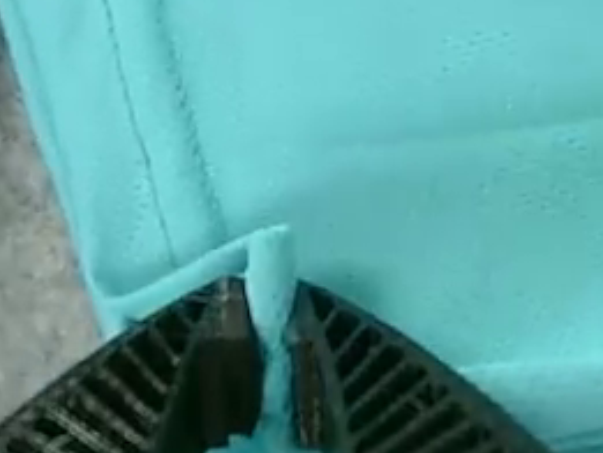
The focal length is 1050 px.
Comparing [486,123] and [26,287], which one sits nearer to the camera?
[486,123]

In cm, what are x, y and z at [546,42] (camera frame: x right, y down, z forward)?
(3.0, -2.3, 12.9)

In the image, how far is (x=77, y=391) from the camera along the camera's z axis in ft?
0.344

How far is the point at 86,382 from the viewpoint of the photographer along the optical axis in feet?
0.349

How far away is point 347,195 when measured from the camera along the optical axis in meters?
0.132

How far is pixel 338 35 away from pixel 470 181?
25 millimetres

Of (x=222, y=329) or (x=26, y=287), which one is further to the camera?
(x=26, y=287)

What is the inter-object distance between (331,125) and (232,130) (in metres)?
0.013

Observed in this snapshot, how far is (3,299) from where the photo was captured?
0.153m

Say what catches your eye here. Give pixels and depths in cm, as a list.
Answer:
- teal shirt [560, 1]: 12.9 cm

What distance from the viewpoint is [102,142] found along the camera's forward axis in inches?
5.30

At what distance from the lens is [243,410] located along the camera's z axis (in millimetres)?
119

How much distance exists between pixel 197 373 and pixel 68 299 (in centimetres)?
4.4

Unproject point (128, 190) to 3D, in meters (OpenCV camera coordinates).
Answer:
(-0.022, -0.005, 0.134)

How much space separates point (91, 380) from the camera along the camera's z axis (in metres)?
0.107

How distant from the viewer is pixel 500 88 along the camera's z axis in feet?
0.427

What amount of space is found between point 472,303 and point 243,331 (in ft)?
0.100

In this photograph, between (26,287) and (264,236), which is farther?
(26,287)
